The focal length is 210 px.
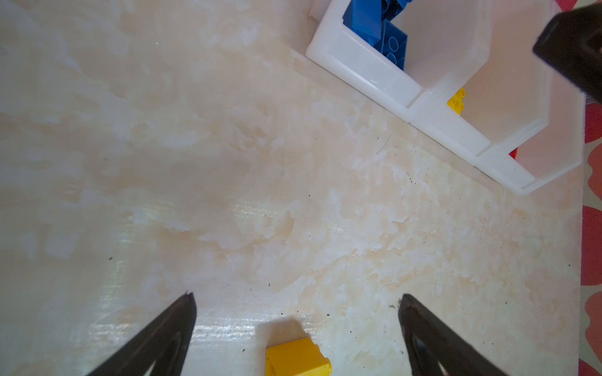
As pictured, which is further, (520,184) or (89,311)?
(520,184)

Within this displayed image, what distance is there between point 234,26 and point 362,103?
0.434ft

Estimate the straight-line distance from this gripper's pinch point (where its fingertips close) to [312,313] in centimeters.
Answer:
10.7

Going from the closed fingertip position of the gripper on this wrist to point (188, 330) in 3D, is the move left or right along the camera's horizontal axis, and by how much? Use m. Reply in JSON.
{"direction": "left", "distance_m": 0.045}

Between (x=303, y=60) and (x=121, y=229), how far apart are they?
0.598 ft

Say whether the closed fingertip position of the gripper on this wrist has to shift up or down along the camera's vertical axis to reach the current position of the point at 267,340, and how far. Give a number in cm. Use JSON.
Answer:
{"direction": "down", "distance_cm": 6.5}

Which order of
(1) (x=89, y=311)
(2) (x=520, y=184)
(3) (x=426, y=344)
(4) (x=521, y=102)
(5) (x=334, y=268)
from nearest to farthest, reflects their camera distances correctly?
(3) (x=426, y=344) → (1) (x=89, y=311) → (5) (x=334, y=268) → (4) (x=521, y=102) → (2) (x=520, y=184)

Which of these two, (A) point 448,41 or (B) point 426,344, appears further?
(A) point 448,41

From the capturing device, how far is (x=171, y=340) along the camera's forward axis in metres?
0.078

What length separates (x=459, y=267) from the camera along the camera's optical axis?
279 mm

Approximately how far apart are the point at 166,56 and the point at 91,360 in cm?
18.1

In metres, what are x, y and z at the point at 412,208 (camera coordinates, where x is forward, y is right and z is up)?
(0.243, 0.133, -0.027)

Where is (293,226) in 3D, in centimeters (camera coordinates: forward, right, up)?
(17.9, -0.4, -3.4)

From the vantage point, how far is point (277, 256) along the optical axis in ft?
0.566

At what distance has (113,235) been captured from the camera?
5.04 inches

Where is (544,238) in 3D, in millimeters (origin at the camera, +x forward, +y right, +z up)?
(396, 466, -96)

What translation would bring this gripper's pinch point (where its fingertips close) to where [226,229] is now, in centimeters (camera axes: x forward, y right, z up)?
(6.2, -5.2, 1.9)

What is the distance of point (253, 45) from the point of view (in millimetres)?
169

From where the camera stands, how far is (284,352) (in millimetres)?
164

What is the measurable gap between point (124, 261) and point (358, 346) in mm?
210

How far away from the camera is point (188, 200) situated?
0.479ft

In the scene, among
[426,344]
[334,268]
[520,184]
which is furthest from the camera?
[520,184]

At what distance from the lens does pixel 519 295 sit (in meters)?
0.347

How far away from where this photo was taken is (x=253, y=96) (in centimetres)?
16.8

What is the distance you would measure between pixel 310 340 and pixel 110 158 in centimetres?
19.3

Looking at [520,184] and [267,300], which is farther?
[520,184]

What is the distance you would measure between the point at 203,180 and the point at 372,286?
0.187m
